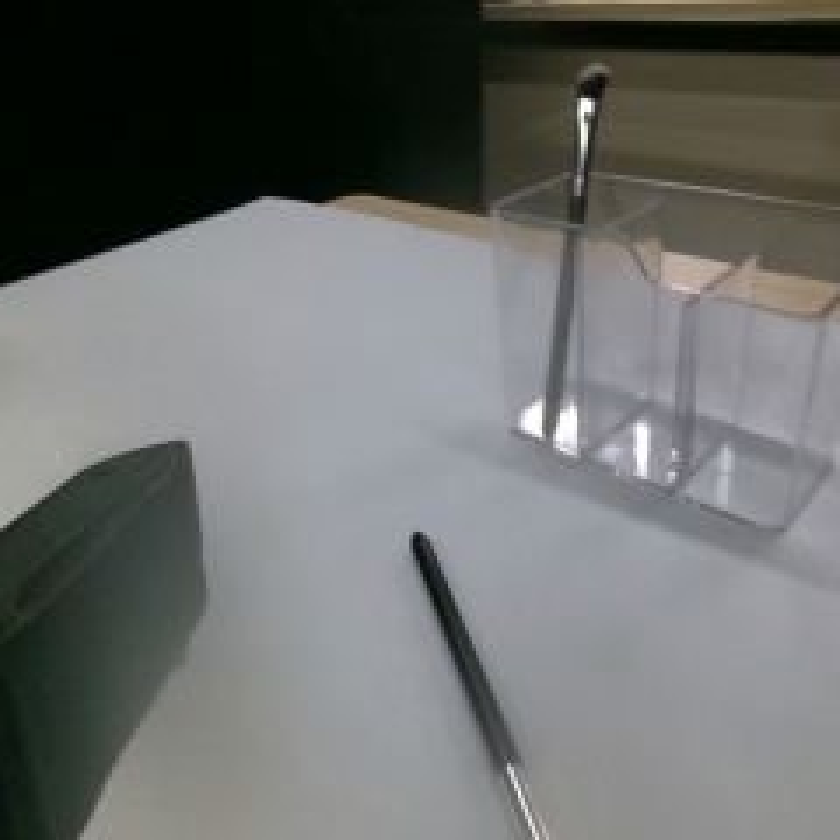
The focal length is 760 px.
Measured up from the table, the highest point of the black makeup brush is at 13.7cm.
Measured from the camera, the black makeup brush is 30.7cm away.
